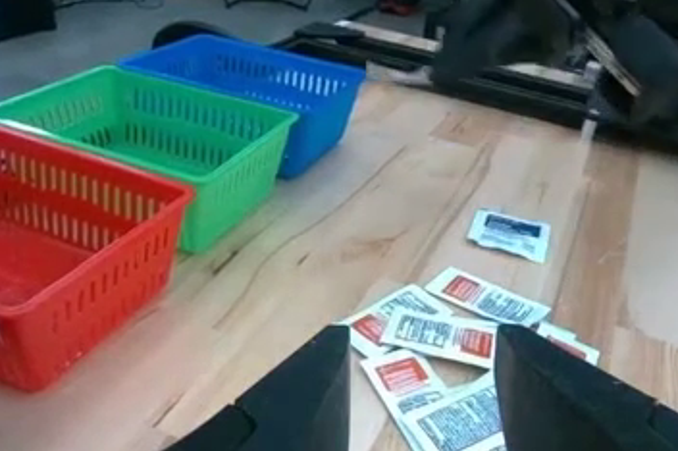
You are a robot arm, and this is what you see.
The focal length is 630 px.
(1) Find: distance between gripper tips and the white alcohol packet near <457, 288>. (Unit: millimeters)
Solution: Roughly 249 mm
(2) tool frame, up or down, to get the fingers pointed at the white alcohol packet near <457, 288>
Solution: Down
